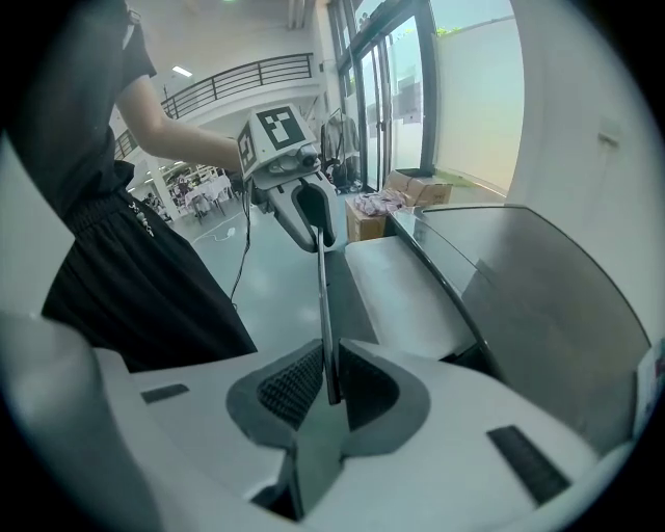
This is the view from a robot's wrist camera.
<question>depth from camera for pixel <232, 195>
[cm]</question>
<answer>About 354.6 centimetres.</answer>
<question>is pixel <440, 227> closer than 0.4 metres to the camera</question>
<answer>Yes.</answer>
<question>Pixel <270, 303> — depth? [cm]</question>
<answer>About 119.1 centimetres.</answer>
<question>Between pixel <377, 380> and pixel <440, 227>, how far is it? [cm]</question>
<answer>About 20.5 centimetres.</answer>
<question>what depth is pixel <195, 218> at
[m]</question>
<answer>About 3.015 metres.</answer>
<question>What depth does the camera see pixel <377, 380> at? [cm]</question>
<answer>About 6.1 centimetres.</answer>
